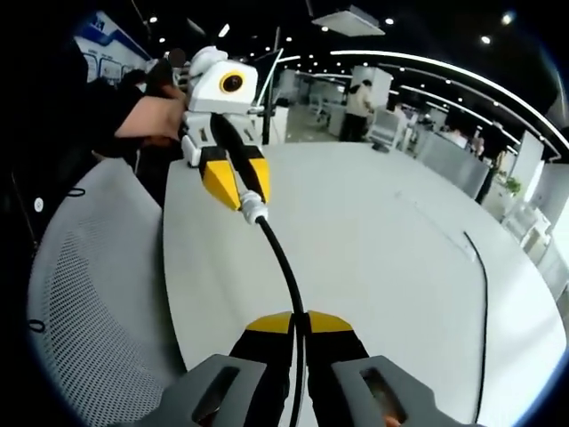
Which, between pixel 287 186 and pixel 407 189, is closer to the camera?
pixel 287 186

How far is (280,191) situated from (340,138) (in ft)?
11.607

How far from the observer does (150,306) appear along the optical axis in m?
0.182

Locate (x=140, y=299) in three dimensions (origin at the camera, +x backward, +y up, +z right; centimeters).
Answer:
(-17.3, -10.3, -20.0)

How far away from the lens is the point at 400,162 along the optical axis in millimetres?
775

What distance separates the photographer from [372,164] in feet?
2.183

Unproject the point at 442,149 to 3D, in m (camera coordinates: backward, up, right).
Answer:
(-0.789, 0.421, 0.886)

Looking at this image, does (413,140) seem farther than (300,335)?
Yes

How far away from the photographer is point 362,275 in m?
0.266

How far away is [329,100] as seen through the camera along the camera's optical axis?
432.3cm

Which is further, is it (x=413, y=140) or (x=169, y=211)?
(x=413, y=140)

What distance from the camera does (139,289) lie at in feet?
0.590

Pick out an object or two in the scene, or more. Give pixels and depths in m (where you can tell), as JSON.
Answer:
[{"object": "cable", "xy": [283, 267]}, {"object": "gland", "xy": [255, 212], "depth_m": 0.149}]

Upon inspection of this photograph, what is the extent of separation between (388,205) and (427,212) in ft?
0.478

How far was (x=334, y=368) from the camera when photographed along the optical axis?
5.0cm

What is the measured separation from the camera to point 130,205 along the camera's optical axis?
23.7 centimetres

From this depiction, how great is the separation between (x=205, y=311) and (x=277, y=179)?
35.8cm

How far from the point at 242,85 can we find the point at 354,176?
0.446 m
